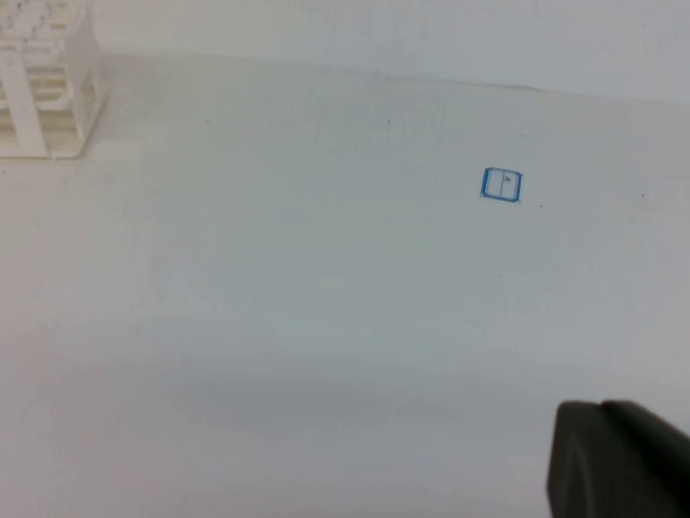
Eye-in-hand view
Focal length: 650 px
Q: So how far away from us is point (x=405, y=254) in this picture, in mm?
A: The camera is 395 mm from point (x=405, y=254).
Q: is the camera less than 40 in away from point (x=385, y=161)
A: Yes.
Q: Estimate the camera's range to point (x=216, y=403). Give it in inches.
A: It's roughly 11.8 in from the lens.
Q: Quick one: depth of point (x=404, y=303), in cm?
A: 36.2 cm.
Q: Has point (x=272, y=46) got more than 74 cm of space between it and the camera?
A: No.
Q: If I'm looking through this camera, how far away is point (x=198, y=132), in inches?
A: Roughly 18.8 in.
